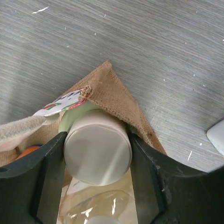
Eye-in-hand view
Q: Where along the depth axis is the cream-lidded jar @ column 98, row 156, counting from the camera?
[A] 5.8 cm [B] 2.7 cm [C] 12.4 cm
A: C
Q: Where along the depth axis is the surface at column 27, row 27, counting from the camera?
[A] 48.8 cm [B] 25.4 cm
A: B
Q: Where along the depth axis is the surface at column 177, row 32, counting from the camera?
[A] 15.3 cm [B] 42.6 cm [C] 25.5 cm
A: C
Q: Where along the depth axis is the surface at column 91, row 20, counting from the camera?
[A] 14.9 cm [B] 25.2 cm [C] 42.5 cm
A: B
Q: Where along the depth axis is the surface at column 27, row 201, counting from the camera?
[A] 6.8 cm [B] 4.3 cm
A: A
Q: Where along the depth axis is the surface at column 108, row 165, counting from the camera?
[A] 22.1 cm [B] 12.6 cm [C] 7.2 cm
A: B
